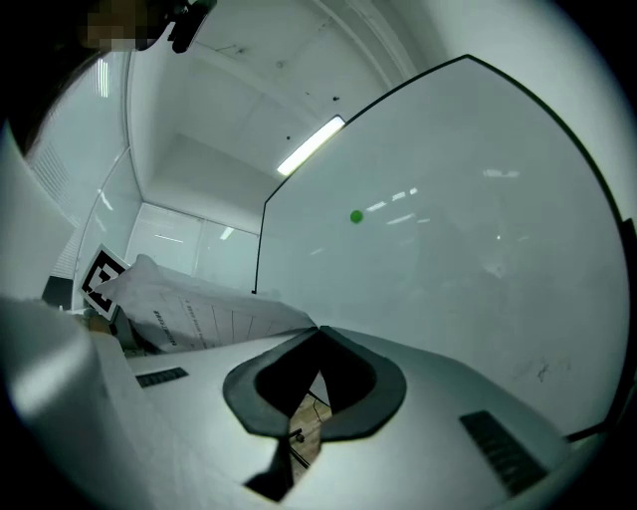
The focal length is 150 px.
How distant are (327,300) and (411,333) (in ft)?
0.693

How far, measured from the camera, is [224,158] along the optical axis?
2673mm

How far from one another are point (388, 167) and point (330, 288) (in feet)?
1.077

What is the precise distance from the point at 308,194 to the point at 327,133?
154.9 centimetres

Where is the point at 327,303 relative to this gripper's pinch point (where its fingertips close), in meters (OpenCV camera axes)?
(0.028, 0.076, 0.268)

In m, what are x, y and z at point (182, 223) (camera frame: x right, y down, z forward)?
(-2.424, -0.523, 2.087)

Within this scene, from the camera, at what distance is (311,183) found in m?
0.557

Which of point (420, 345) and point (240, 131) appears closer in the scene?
point (420, 345)

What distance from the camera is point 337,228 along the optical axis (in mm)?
401

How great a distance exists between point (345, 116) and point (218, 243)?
310.2cm

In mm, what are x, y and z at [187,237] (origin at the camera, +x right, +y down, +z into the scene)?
(-2316, -274, 2128)

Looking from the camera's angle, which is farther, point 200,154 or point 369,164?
point 200,154

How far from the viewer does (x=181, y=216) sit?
2082 millimetres

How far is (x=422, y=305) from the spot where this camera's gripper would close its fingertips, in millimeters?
209

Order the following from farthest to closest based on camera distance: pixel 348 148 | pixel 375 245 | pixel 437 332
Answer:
pixel 348 148, pixel 375 245, pixel 437 332

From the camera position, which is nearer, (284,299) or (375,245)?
(375,245)

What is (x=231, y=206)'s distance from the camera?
9.104 feet

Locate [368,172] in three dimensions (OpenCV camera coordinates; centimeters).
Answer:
(12.7, -20.9, 35.3)

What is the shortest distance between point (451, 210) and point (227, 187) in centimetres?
357.7

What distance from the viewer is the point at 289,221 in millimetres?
631

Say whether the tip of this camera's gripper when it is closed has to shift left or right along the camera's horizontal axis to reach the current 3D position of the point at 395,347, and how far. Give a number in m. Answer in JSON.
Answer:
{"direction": "right", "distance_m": 0.138}

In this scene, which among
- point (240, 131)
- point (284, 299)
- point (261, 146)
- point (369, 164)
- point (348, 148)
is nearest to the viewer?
point (369, 164)

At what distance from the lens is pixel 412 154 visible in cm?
26.6

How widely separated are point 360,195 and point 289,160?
2036mm

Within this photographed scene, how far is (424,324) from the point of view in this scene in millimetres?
203

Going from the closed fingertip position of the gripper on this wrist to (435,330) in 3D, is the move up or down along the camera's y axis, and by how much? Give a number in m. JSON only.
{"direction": "down", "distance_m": 0.069}

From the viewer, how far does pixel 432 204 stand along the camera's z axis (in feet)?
0.749
